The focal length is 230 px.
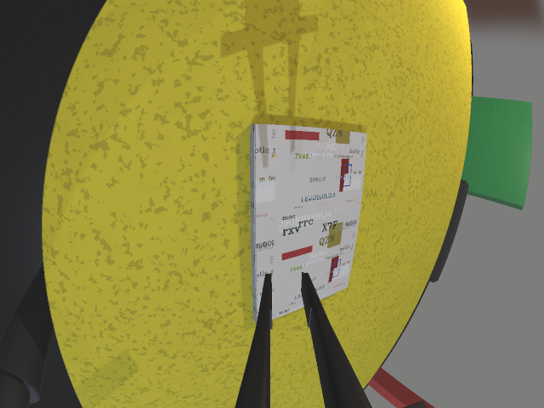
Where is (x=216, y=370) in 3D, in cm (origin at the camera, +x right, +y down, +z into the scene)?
(-8.2, 24.6, 27.7)

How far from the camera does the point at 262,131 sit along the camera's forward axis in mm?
214

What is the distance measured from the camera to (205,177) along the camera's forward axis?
0.209 meters

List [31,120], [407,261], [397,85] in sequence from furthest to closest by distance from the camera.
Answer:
[31,120], [407,261], [397,85]

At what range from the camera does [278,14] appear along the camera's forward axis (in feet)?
0.642

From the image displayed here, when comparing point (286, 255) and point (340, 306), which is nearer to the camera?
point (286, 255)

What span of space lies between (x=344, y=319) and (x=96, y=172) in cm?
45.7

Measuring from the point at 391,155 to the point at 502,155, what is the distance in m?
1.638

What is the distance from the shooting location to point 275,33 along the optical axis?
20.2 centimetres

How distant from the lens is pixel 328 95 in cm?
25.4

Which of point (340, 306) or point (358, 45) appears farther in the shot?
point (340, 306)

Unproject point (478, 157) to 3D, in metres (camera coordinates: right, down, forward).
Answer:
(1.535, -0.345, 1.232)

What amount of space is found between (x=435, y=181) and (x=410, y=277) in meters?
0.264

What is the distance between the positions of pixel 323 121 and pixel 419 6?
454 mm

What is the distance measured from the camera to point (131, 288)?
19.5 centimetres

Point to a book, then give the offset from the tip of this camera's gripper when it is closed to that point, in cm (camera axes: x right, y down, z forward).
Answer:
(303, 210), offset (2.6, -5.0, 10.0)

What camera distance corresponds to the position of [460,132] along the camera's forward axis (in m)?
0.529

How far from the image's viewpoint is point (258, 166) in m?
0.222
